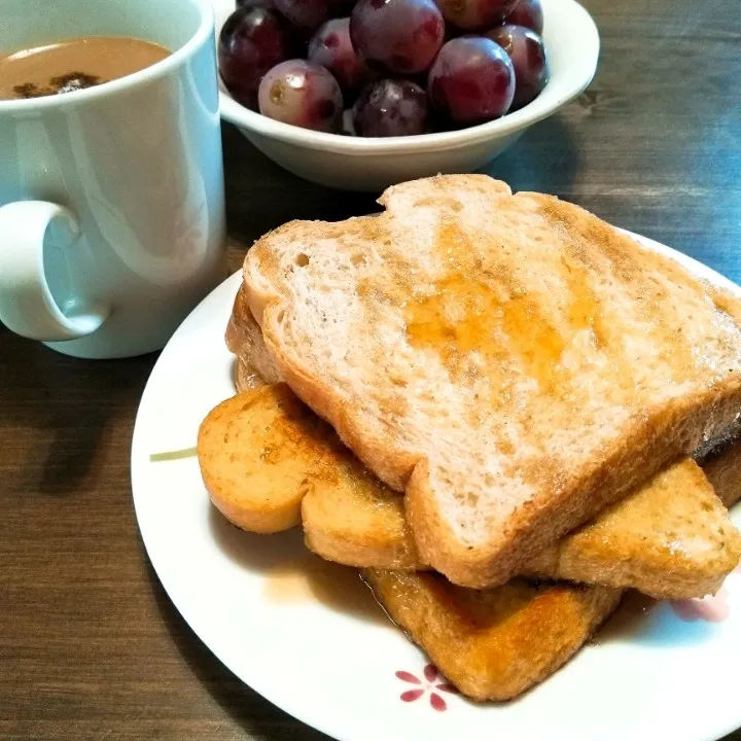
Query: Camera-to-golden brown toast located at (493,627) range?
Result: around 10.2 inches
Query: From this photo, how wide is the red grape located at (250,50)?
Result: around 0.8 inches
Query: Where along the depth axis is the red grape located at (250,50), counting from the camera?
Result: around 14.6 inches
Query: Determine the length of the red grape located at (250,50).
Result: around 1.2 inches
